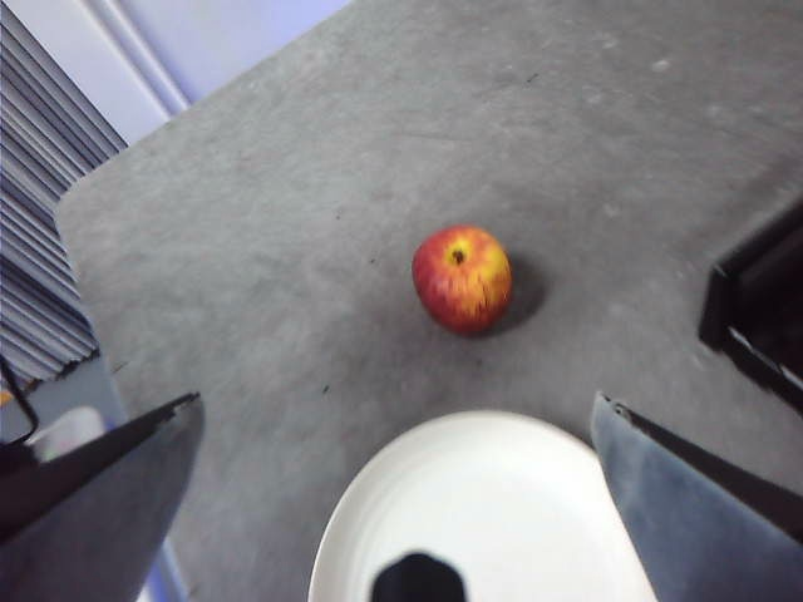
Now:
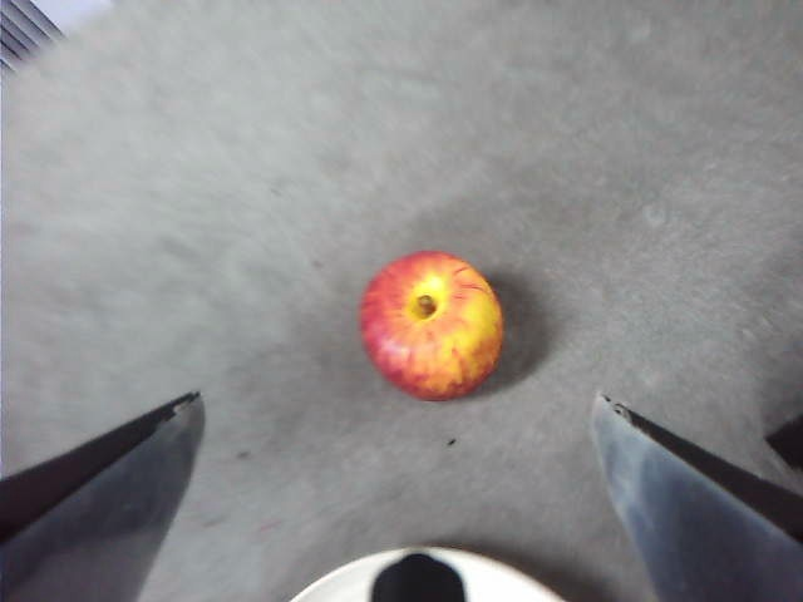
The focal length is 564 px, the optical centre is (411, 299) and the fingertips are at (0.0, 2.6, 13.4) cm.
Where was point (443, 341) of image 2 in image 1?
[471, 272]
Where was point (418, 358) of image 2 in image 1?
[455, 285]
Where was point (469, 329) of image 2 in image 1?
[489, 265]
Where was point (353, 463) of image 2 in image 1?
[408, 384]
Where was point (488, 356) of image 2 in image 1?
[502, 289]
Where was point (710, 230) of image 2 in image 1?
[650, 215]
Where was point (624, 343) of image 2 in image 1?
[596, 289]
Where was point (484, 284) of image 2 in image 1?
[498, 242]
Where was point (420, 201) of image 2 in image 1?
[446, 214]
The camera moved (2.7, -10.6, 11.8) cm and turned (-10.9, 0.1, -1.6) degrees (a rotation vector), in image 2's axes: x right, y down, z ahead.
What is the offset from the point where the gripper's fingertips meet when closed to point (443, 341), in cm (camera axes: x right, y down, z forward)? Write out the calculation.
Match in image 1: (471, 272)
Lens distortion: small
Without the rotation = (471, 272) rotated by (10.9, -0.1, 1.6) degrees = (474, 164)
Shift in y = 164 − 341 = -177 px
Pixels from centre = 164 − 299 = -135 px
Depth = (focal length × move down − pixels from centre × move ahead) / shift = (564 × (-10.6) − (-135) × 11.8) / (-177) = (-5978.4 − (-1593)) / (-177) = -4385.4 / (-177) = 24.8 cm
Right of the camera = (x − centre x) × depth / focal length = (443 − 411) × 24.8 / 564 = 1.4 cm
Down from the camera = (y − centre y) × depth / focal length = (341 − 299) × 24.8 / 564 = 1.8 cm
From the fingertips = (right, down, depth) − fingertips = (1.4, 1.8, 24.8) − (0.0, 2.6, 13.4) = (1.4, -0.8, 11.4) cm
Between the fingers? no
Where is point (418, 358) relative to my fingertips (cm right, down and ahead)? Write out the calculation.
Match in image 1: (455, 285)
Lens distortion: small
Without the rotation = (455, 285) rotated by (10.9, -0.1, 1.6) degrees = (457, 177)
Shift in y = 177 − 358 = -181 px
Pixels from centre = 177 − 299 = -122 px
Depth = (focal length × move down − pixels from centre × move ahead) / shift = (564 × (-10.6) − (-122) × 11.8) / (-181) = (-5978.4 − (-1439.6)) / (-181) = -4538.8 / (-181) = 25.1 cm
Right of the camera = (x − centre x) × depth / focal length = (418 − 411) × 25.1 / 564 = 0.3 cm
Down from the camera = (y − centre y) × depth / focal length = (358 − 299) × 25.1 / 564 = 2.6 cm
From the fingertips = (right, down, depth) − fingertips = (0.3, 2.6, 25.1) − (0.0, 2.6, 13.4) = (0.3, 0.0, 11.7) cm
Between the fingers? no
